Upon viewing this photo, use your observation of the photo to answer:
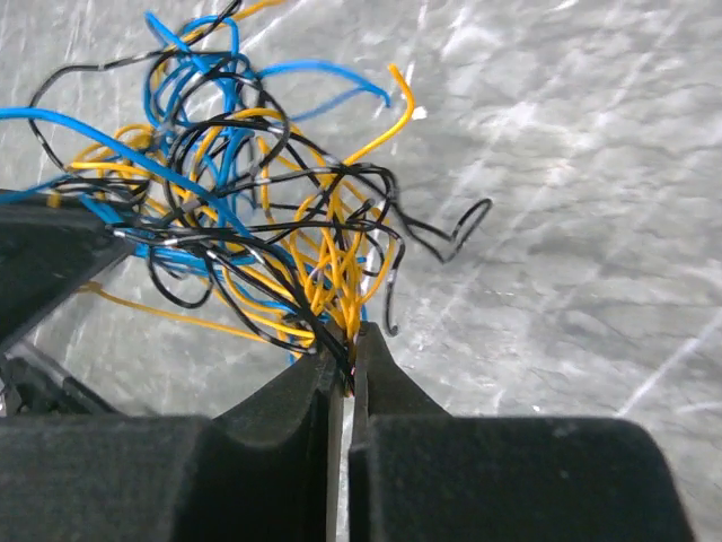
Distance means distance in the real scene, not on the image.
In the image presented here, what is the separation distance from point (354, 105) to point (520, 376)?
145mm

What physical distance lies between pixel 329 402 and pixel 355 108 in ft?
0.587

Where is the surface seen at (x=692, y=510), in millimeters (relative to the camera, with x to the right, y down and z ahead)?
(122, 88, 176)

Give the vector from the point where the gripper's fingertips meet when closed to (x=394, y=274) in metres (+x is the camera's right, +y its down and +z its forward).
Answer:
(0.018, -0.016, 0.081)

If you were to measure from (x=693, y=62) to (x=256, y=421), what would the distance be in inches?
7.04

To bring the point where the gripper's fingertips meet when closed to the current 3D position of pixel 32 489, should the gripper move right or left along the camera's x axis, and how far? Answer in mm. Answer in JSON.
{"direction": "left", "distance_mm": 18}

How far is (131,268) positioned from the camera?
35.1 centimetres

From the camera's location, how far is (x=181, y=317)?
32.5cm

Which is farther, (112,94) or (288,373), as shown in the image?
(112,94)

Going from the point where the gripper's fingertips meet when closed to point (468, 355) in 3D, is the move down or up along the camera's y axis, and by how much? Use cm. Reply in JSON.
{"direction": "down", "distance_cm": 1.9}

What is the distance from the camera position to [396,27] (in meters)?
0.217

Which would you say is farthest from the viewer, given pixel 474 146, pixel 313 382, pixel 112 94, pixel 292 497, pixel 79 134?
pixel 79 134

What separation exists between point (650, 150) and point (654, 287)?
49mm

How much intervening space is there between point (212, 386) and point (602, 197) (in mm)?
253

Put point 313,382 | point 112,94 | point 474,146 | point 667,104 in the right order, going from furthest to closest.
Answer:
point 112,94, point 474,146, point 667,104, point 313,382

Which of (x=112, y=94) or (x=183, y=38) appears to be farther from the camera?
(x=112, y=94)

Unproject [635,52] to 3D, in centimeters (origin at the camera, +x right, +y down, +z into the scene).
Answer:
(9.6, -7.7, 16.8)

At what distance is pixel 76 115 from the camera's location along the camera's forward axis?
366mm

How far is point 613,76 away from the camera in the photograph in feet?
0.567

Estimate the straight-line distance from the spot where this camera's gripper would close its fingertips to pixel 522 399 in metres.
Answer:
0.098

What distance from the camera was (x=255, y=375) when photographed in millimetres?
294

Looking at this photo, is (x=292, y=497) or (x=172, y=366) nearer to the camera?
(x=292, y=497)

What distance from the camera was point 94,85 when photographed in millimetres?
349

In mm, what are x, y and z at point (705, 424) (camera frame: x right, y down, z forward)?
(123, 54, 170)

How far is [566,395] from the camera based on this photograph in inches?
7.69

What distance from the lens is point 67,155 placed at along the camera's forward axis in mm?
379

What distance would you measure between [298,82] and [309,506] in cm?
23.0
